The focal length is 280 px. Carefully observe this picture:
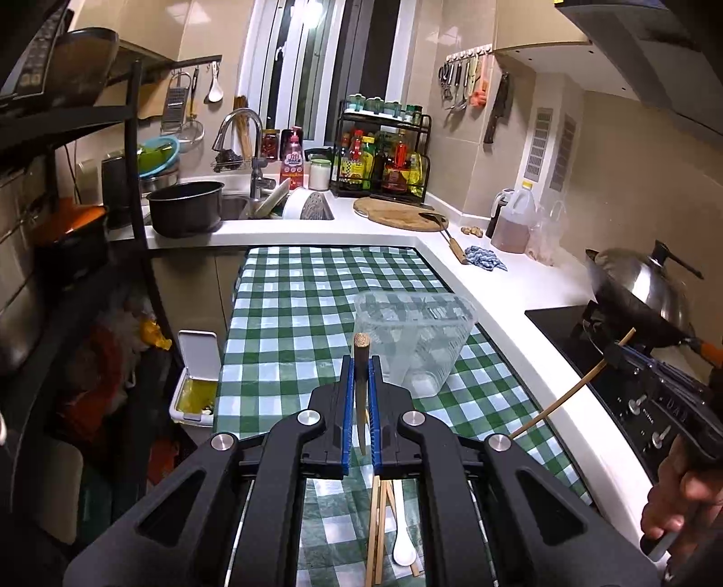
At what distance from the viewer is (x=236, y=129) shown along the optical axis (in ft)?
3.326

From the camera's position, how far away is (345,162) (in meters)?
1.051

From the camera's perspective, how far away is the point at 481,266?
2.290ft

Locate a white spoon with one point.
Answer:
(401, 538)

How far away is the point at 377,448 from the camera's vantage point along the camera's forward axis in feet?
0.221

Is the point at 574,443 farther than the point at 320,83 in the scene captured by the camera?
No

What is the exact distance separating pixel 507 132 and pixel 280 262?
88.7 cm

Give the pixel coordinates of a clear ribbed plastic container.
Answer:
(419, 334)

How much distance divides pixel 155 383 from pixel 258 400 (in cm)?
58.5

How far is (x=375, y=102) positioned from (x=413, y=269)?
0.753 meters

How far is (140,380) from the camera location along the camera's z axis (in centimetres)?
62.4

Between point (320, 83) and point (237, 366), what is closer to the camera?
point (237, 366)

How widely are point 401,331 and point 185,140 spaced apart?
1.254 m

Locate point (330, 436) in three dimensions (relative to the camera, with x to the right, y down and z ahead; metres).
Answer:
(-0.009, 0.040, 0.070)

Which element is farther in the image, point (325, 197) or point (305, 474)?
point (325, 197)

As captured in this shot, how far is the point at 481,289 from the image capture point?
59.3 cm

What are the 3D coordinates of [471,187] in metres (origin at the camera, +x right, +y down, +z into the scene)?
(0.389, -0.379, 0.886)

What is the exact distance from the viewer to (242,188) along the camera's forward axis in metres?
1.107

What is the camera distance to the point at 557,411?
327mm
